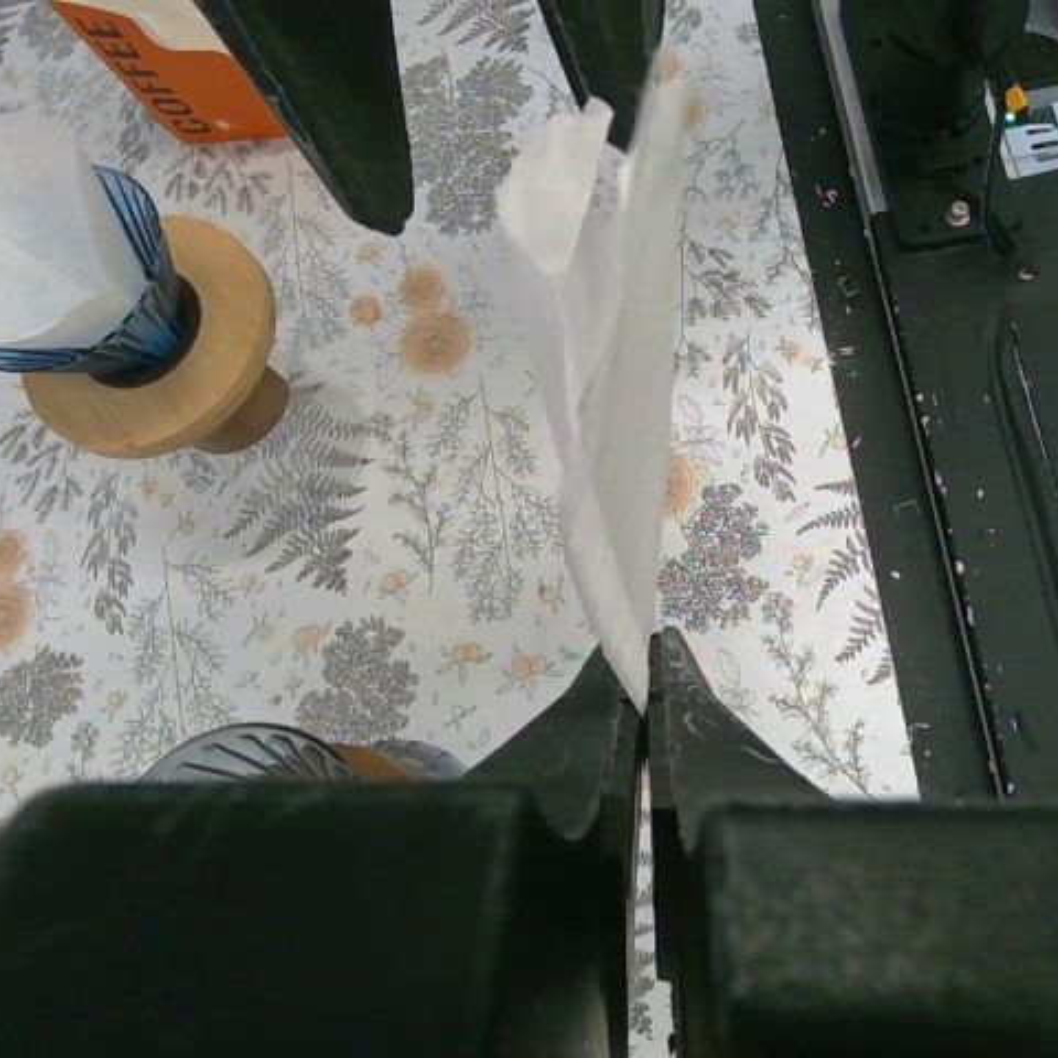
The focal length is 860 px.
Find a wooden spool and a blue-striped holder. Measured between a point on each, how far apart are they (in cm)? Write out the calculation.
Wooden spool: pixel (219, 402), depth ≈ 37.5 cm
Blue-striped holder: pixel (155, 325), depth ≈ 35.5 cm
Offset across the image ≈ 3.4 cm
Depth offset = 37.5 - 35.5 = 2.0 cm
Distance = √(offset across the image² + depth offset²) = √(3.4² + 2.0²) = 3.9 cm
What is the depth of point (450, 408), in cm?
52.2
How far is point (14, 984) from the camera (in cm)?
2.9
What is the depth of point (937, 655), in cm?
44.8
